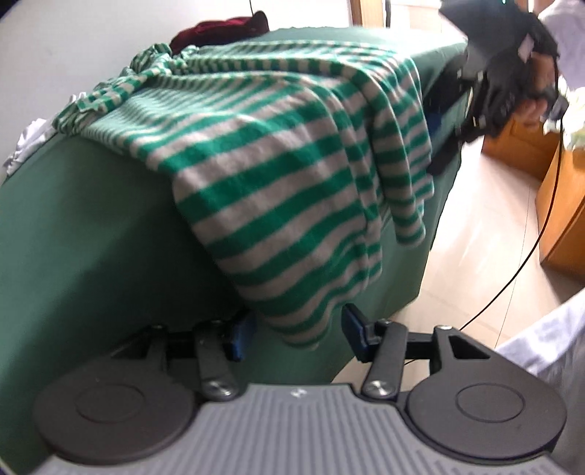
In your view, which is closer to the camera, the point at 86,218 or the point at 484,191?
the point at 86,218

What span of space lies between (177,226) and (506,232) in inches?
52.38

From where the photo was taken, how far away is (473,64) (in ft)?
0.510

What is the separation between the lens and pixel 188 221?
0.098 metres

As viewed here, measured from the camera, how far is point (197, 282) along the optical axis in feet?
0.381

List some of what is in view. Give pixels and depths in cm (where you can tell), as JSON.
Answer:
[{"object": "striped garment", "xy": [278, 189], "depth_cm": 11.4}, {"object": "white cloth", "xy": [26, 142]}, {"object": "dark red cloth", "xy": [222, 29], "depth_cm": 47.4}]

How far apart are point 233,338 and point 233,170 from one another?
2.50 inches

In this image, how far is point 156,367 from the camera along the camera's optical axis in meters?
0.063

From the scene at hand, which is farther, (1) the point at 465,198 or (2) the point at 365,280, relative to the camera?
(1) the point at 465,198

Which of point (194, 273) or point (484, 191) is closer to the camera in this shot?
point (194, 273)

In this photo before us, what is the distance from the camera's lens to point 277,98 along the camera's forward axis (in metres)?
0.123

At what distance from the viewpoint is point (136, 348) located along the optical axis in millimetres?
76

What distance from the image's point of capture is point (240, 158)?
10.3cm

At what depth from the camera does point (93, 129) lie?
178mm

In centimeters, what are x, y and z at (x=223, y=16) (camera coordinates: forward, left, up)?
(71.0, 28.8, 83.1)

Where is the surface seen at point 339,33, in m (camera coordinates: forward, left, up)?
(0.339, -0.059, 0.335)

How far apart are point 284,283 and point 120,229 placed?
0.244 feet
